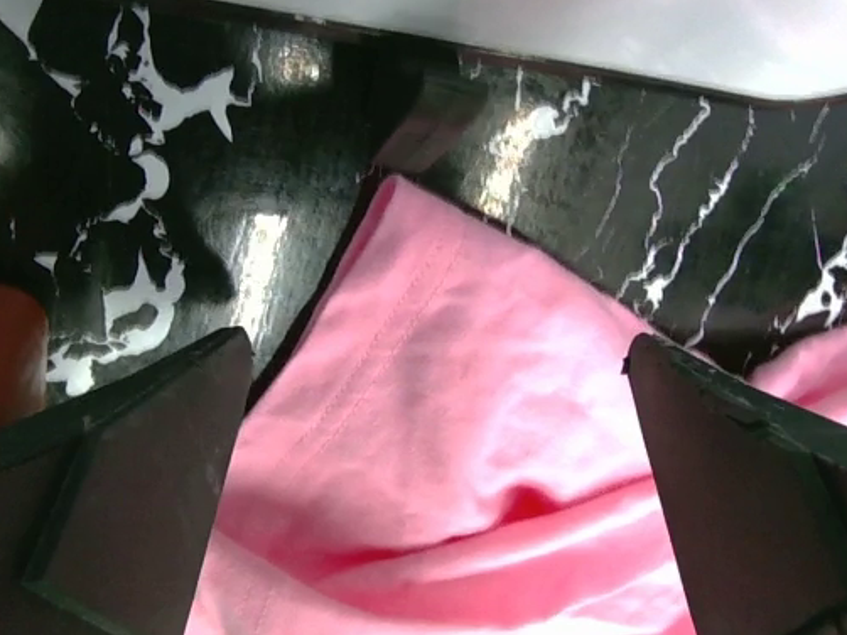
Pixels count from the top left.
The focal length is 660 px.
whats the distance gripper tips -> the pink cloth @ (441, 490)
About 59 mm.
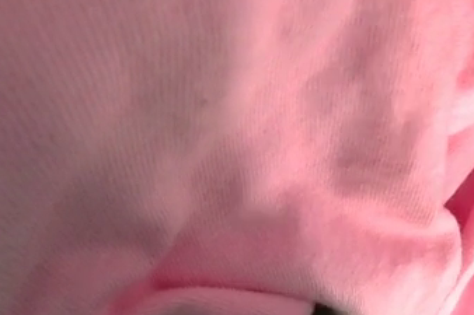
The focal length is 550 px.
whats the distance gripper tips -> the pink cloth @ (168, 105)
About 88 mm.
